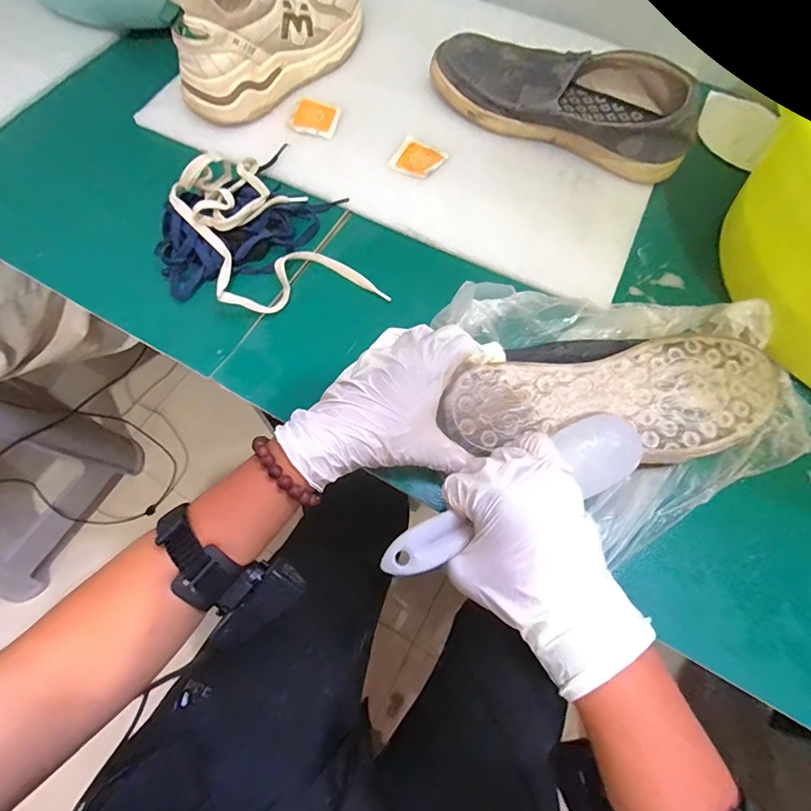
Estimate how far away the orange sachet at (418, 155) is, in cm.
46.5
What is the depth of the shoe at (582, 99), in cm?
46.1
